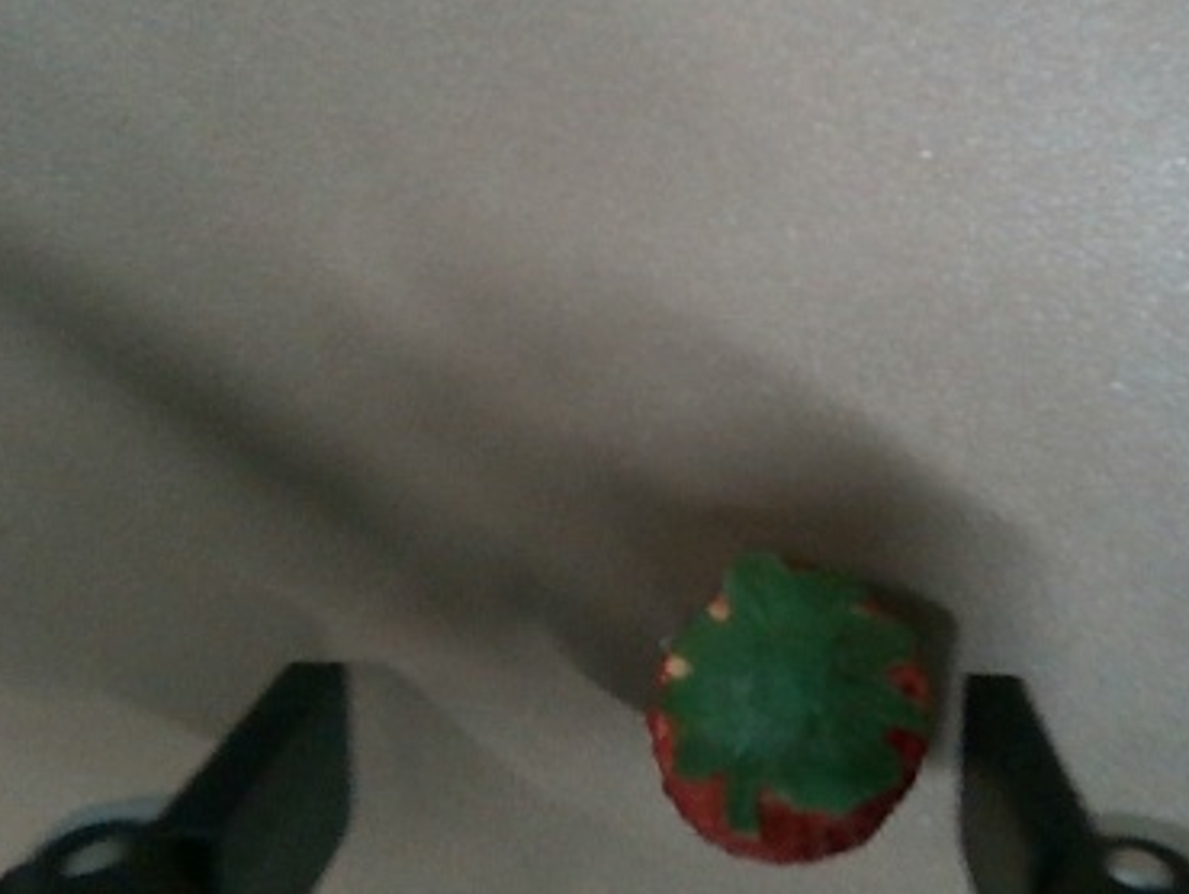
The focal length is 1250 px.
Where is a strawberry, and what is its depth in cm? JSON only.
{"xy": [792, 709], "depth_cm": 13.6}
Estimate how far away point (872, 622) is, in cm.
14.2
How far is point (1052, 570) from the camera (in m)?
0.151
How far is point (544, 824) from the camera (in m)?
0.157
